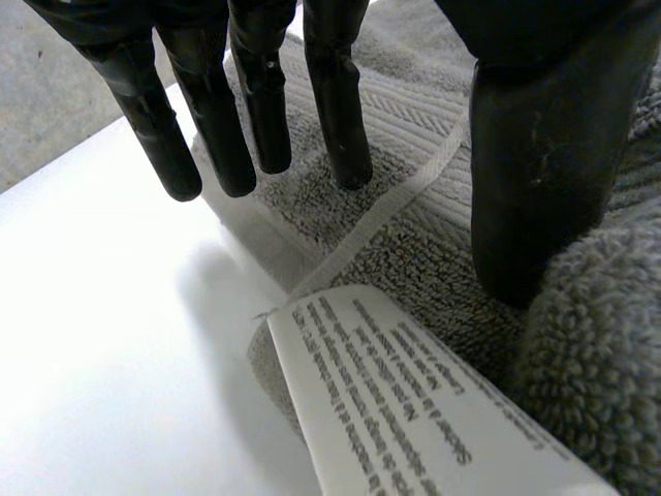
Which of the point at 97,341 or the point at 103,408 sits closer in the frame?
the point at 103,408

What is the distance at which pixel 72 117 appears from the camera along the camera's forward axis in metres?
0.503

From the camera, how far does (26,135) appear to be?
0.483 meters

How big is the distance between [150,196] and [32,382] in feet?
0.575

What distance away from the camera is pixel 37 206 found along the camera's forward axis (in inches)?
16.87

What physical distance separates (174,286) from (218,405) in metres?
0.102

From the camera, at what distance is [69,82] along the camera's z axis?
1.600 ft

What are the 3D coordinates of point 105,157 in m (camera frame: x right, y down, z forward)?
(-0.255, -0.106, 0.456)

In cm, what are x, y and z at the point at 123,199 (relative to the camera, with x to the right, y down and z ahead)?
(-19.4, -4.8, 37.7)

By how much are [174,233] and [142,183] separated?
0.343 ft

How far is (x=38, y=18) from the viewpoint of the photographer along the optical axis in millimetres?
452

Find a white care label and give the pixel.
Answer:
(413, 413)

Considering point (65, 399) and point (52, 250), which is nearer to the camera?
point (65, 399)

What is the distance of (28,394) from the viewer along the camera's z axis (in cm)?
24.3

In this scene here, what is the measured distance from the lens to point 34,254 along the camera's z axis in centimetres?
36.1

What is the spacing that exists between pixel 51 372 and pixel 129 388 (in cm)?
6.5

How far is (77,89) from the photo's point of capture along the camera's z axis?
495 mm

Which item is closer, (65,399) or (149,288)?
(65,399)
